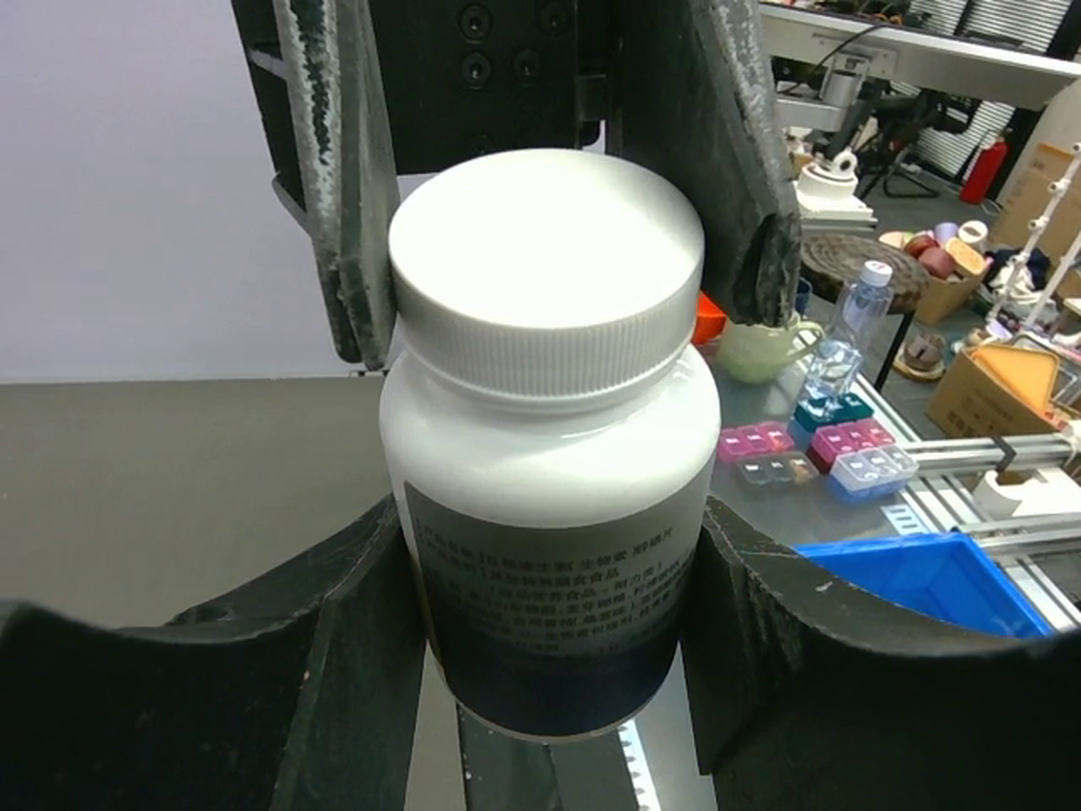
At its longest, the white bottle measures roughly 3.8 inches.
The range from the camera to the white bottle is 3.0 inches.
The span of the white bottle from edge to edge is 1.8 inches.
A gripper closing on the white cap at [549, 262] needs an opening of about 1.4 inches.
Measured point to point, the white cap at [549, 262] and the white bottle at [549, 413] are 0.7 inches apart.
